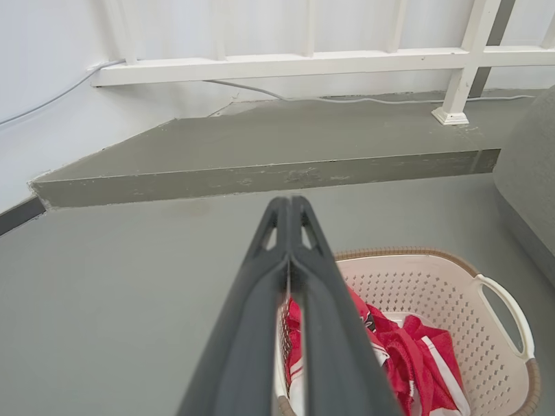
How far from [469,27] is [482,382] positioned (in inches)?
29.19

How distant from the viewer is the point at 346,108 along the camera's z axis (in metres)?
0.942

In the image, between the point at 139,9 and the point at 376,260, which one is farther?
the point at 139,9

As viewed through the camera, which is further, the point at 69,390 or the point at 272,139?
the point at 272,139

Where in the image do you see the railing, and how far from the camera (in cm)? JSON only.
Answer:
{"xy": [285, 62], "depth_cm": 72.1}

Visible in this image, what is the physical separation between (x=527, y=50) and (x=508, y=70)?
25.7 centimetres

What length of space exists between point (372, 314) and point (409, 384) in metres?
0.109

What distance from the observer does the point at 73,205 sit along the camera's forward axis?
29.74 inches

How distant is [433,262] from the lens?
1.595 feet

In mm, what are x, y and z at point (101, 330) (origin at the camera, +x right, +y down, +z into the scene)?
(-286, 199, 549)

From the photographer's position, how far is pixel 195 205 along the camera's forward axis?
2.484 ft

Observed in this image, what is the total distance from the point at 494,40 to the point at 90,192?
45.79 inches

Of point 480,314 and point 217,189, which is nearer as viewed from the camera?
point 480,314

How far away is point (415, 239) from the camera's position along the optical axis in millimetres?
675

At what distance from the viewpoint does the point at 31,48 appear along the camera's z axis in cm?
58.4

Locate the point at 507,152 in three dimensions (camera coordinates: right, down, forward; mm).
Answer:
(419, -101, 598)

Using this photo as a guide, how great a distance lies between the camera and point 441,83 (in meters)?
1.013

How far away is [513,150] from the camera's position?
1.913 ft
